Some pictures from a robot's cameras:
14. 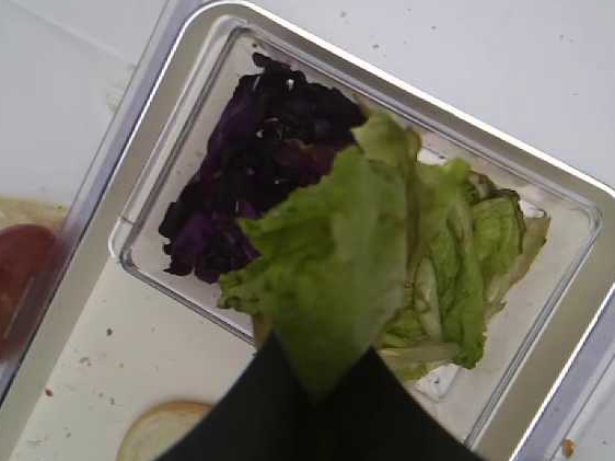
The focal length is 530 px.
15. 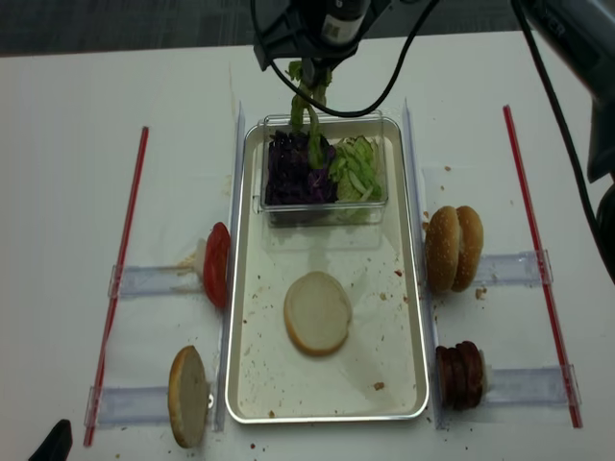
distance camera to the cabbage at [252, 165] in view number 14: 28 cm
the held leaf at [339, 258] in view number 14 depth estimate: 9 cm
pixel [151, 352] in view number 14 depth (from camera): 32 cm
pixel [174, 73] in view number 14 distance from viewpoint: 29 cm
